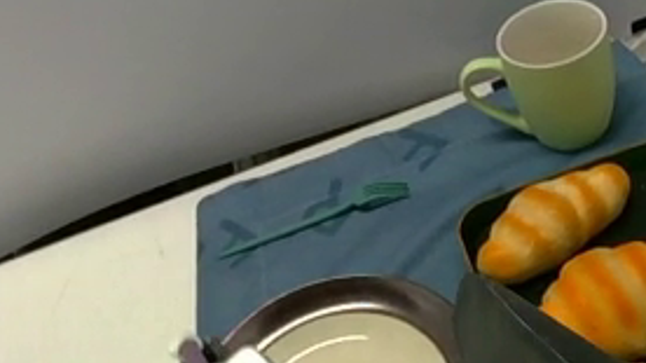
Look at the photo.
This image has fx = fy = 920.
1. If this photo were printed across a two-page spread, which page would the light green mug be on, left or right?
right
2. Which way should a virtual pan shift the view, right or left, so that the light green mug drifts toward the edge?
left
